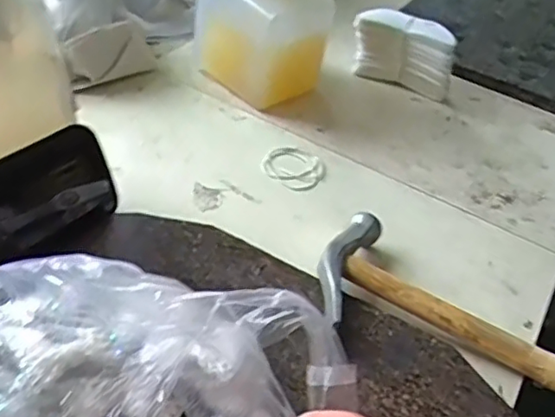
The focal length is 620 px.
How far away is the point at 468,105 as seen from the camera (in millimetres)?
780

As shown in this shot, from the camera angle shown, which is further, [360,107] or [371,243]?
[360,107]

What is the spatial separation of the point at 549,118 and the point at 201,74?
1.480 ft

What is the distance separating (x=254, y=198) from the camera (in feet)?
1.891

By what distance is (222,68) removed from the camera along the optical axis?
72.6 cm

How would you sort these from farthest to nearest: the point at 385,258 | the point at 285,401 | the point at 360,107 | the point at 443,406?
the point at 360,107
the point at 385,258
the point at 443,406
the point at 285,401

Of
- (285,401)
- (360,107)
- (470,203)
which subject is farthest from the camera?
(360,107)

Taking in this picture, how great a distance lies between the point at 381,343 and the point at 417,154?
29.9 cm

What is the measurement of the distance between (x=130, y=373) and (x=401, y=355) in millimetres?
191

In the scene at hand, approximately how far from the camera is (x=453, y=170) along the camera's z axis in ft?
2.205

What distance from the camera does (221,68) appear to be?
0.728 metres

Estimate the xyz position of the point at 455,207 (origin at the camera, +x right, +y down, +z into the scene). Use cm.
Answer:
(18.0, -0.1, 62.1)

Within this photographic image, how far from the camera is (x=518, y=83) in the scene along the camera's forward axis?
829 millimetres

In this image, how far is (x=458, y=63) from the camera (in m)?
0.846

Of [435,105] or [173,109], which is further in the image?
[435,105]

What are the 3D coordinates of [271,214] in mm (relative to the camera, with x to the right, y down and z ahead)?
(-6, 6, 563)

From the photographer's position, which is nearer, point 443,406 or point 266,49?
point 443,406

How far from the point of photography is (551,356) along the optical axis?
45.3cm

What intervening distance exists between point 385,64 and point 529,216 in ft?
0.897

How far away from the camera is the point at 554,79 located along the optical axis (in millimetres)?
862

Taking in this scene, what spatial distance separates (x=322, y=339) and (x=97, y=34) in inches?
17.47

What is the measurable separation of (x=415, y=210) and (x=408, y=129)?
15.9 centimetres

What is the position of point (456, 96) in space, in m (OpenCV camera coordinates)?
(0.227, -0.141, 0.779)
